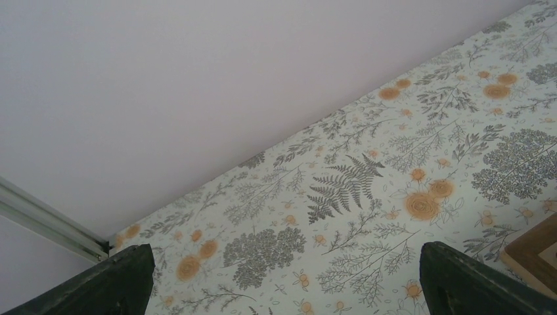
Compared with the surface at [517, 82], is the surface at [456, 182] farther from the camera? Return JSON. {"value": false}
What is the true 3D distance from the surface at [281, 44] to the surface at [482, 201]? Give it in mm. A rough figure will do. Return JSON. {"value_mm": 384}
I need to know: is the surface at [316, 272] nearer the camera than the surface at [281, 44] is? Return JSON. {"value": true}
Is the camera more than 600 millimetres away from the surface at [482, 201]? Return JSON. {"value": false}
Tell me the distance from the viewpoint to the surface at [39, 141]. Give it in mm. A rough figure will do. Return JSON. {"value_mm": 413}
What is the depth value of the surface at [39, 123]? Give it in mm. A rough figure will do. Return JSON. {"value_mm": 401}
Report the point-to-point distance between the surface at [517, 82] and the surface at [39, 123]. Give it in mm. A rough figure will do. Return JSON. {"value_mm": 778}
